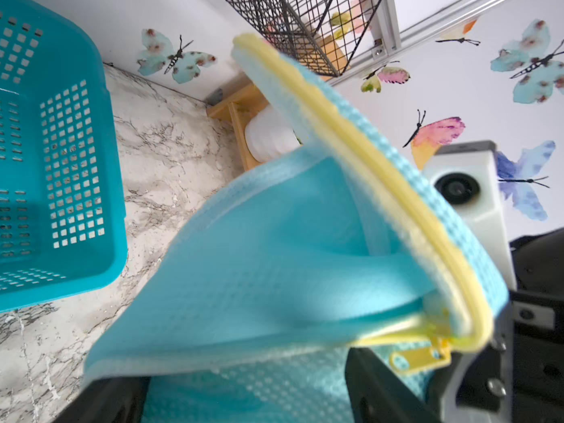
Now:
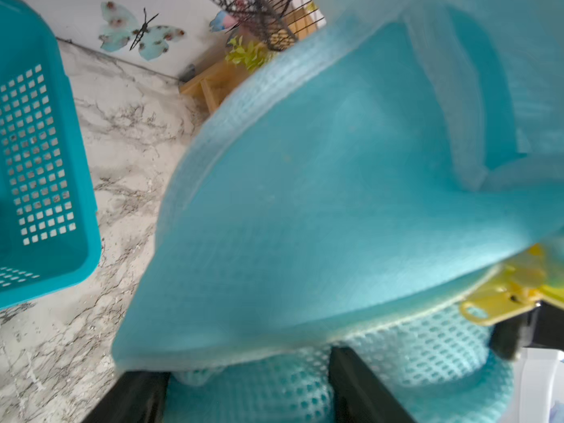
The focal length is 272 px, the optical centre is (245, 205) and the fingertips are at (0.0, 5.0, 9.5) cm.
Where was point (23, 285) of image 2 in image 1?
[48, 284]
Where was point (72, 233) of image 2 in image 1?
[101, 238]
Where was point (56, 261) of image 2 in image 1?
[83, 264]
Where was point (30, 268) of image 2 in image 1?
[57, 270]
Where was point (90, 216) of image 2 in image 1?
[119, 224]
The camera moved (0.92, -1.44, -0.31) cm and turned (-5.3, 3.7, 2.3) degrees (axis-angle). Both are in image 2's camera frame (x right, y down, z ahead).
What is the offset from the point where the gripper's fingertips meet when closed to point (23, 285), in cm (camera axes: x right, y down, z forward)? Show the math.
In image 1: (48, 284)
Lens distortion: small
With the camera's turn undone = (48, 284) rotated by (5.3, -3.7, -2.3) degrees = (28, 269)
Shift in y = 269 − 285 = -16 px
Pixels from centre = 269 − 205 = 64 px
Depth = (focal length × move down − pixels from centre × move ahead) ÷ shift = (272 × (-1.44) − 64 × (-0.31)) ÷ (-16) = (-391.68 − (-19.84)) ÷ (-16) = -371.84 ÷ (-16) = 23.2 cm
Right of the camera ≈ -19.0 cm
Down from the camera ≈ 6.4 cm
Offset = (right, down, depth) − fingertips = (-19.0, 6.4, 23.2) − (0.0, 5.0, 9.5) = (-19.0, 1.4, 13.7) cm
Is that point where the fingertips would close? no
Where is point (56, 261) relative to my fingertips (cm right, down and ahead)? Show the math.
In image 1: (83, 264)
Lens distortion: small
With the camera's turn undone = (83, 264) rotated by (5.3, -3.7, -2.3) degrees = (63, 247)
Shift in y = 247 − 261 = -14 px
Pixels from centre = 247 − 205 = 42 px
Depth = (focal length × move down − pixels from centre × move ahead) ÷ shift = (272 × (-1.44) − 42 × (-0.31)) ÷ (-14) = (-391.68 − (-13.02)) ÷ (-14) = -378.66 ÷ (-14) = 27.0 cm
Right of the camera ≈ -18.8 cm
Down from the camera ≈ 5.2 cm
Offset = (right, down, depth) − fingertips = (-18.8, 5.2, 27.0) − (0.0, 5.0, 9.5) = (-18.8, 0.2, 17.5) cm
Is that point where the fingertips would close? no
